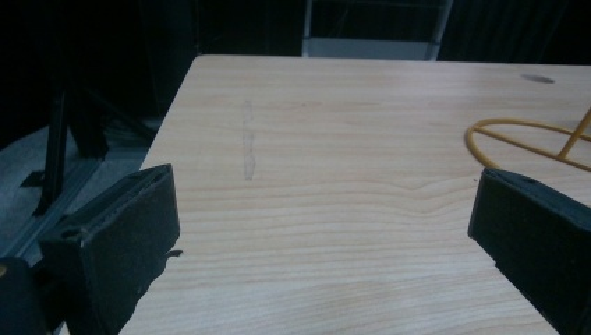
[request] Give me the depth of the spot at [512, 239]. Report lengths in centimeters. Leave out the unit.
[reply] 7.5
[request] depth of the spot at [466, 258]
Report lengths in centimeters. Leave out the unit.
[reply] 17.3
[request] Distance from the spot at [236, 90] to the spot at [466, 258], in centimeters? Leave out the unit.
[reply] 30.2
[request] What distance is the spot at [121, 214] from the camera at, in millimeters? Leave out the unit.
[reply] 64
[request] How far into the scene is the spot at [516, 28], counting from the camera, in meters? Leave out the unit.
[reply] 2.166
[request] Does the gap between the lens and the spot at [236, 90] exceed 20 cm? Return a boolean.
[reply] True
